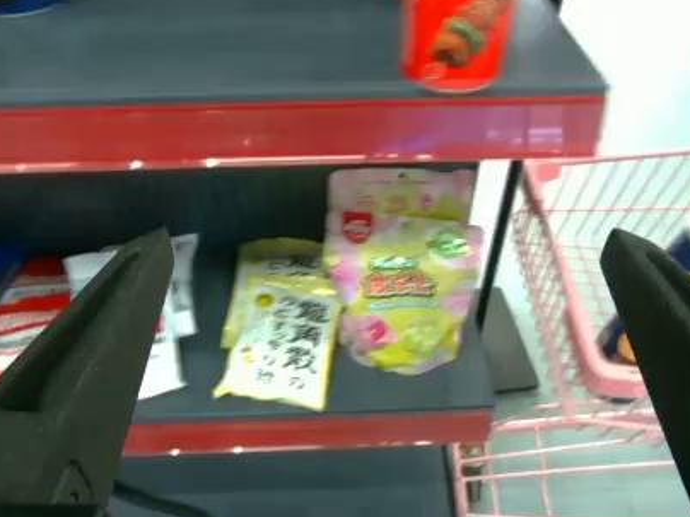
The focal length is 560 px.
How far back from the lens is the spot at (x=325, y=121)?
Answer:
36.2 centimeters
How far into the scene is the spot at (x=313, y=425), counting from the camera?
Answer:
66.0 centimeters
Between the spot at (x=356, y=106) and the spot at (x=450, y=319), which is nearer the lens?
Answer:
The spot at (x=356, y=106)
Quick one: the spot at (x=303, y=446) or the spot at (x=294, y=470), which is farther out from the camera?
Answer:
The spot at (x=294, y=470)
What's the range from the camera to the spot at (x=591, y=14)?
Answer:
274.2 centimeters
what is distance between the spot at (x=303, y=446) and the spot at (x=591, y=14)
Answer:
280.0 centimeters
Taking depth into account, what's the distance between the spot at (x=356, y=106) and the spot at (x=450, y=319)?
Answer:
34.8 centimeters
